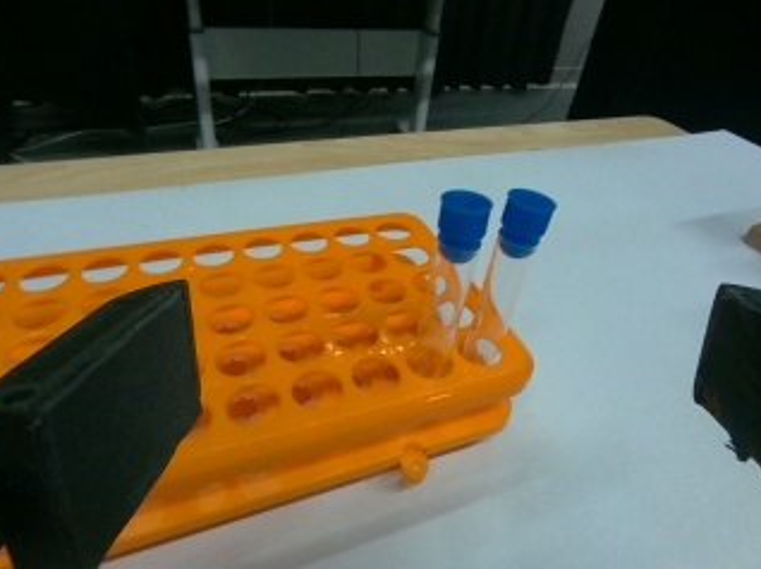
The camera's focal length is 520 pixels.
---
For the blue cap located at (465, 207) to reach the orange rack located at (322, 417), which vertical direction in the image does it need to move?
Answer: down
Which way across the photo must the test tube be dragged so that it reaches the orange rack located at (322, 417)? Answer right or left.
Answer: left
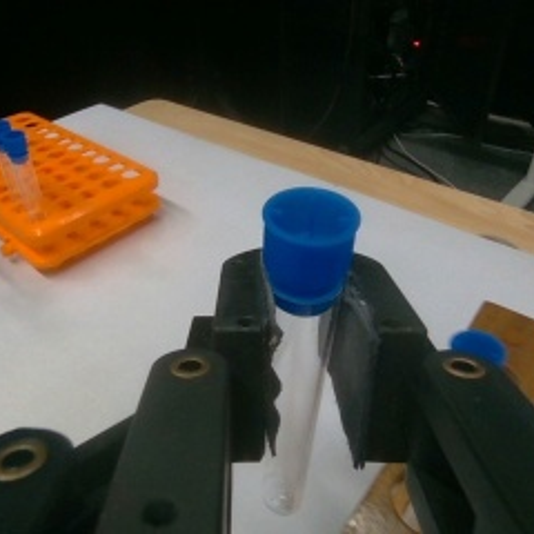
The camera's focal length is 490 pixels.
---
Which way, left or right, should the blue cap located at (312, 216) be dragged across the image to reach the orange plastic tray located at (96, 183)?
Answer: left
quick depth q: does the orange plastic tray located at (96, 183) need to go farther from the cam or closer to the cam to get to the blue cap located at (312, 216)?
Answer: closer
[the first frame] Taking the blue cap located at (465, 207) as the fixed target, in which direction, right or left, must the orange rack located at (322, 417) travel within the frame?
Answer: right
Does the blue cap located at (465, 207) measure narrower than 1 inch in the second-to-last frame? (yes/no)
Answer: Yes
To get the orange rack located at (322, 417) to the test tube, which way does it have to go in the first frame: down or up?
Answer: up
